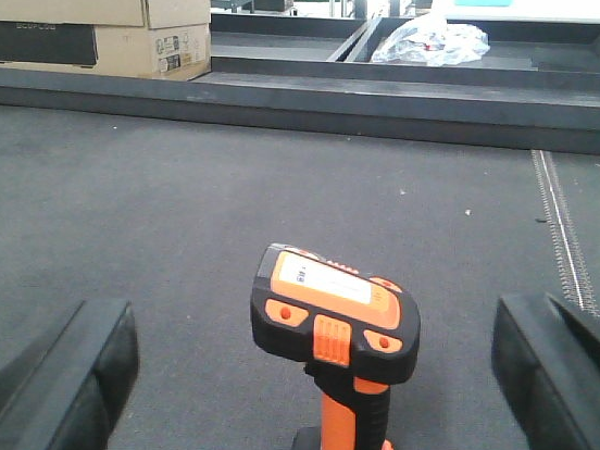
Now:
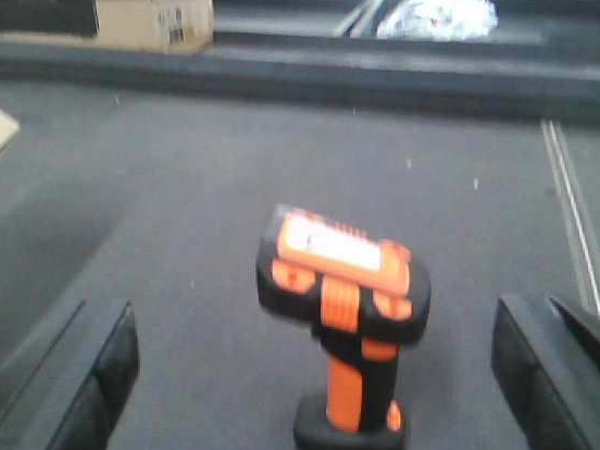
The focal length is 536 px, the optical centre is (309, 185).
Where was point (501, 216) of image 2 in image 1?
[493, 245]
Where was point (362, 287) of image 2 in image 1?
[353, 323]
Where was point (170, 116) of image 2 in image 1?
[167, 143]
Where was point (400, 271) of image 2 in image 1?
[391, 306]
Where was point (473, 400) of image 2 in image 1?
[465, 433]
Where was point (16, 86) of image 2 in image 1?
[15, 112]
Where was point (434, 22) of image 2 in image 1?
[427, 47]
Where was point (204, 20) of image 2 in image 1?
[202, 46]
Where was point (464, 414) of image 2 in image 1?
[457, 448]
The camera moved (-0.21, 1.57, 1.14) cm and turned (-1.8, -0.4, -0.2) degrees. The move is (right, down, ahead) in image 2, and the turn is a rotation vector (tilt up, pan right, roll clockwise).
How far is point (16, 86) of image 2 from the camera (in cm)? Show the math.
In image 1: (15, 112)
Lens distortion: small
Corrected for the turn = (15, 112) rotated by (1.8, 0.4, 0.2) degrees = (19, 94)
Shift in y = 94 - 86 = 8 px, too small to triangulate
Depth by eye: about 108.2 cm
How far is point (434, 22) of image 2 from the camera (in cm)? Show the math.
In image 1: (427, 47)
Lens distortion: small
Corrected for the turn = (427, 47) rotated by (1.8, 0.4, 0.2) degrees = (432, 29)
Shift in y = 29 - 22 = 7 px, too small to triangulate
Depth by eye: about 158.5 cm
